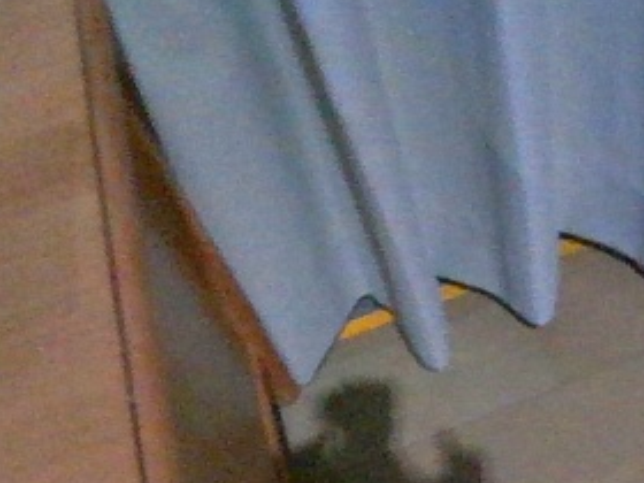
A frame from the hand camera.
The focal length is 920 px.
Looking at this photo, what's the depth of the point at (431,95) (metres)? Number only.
0.749

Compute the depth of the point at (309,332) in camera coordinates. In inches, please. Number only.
37.8

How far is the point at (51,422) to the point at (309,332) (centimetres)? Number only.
57.0

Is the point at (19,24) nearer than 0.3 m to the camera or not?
No.

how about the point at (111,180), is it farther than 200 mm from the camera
Yes.

